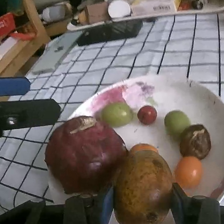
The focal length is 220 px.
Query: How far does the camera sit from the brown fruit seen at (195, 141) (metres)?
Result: It's 0.201 metres away.
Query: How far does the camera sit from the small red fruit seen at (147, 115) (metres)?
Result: It's 0.252 metres away.
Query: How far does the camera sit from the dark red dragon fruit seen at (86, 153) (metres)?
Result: It's 0.178 metres away.
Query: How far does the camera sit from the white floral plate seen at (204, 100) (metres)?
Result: It's 0.239 metres away.
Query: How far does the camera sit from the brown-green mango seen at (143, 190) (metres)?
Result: It's 0.123 metres away.
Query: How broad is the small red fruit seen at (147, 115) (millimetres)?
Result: Probably around 23 millimetres.
